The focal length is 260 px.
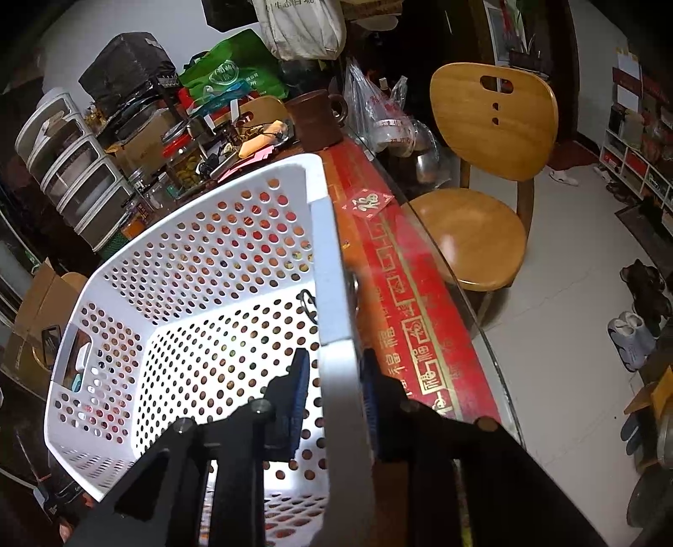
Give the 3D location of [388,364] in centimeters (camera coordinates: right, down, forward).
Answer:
(4.2, 5.8, 19.1)

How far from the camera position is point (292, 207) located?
7.31 inches

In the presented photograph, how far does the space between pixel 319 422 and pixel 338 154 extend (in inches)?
17.21

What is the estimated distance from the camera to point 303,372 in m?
0.106

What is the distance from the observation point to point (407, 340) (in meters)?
0.197

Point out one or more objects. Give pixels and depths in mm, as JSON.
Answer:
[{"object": "brown mug", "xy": [316, 118], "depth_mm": 421}, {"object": "wooden chair", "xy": [492, 147], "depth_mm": 587}]

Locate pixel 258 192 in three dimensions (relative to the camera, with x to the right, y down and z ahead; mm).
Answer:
(-56, -71, 176)

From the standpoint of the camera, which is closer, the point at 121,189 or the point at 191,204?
the point at 191,204

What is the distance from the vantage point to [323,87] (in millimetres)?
842

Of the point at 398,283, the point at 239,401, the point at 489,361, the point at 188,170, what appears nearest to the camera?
the point at 489,361

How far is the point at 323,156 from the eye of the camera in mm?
446

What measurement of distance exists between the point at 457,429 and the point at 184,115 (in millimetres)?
1286

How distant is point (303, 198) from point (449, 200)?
78.7cm

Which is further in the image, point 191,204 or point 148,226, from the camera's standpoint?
point 148,226

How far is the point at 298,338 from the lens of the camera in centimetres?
21.4

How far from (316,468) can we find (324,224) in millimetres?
156

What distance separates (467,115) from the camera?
0.576m

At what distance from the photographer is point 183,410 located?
0.199 m
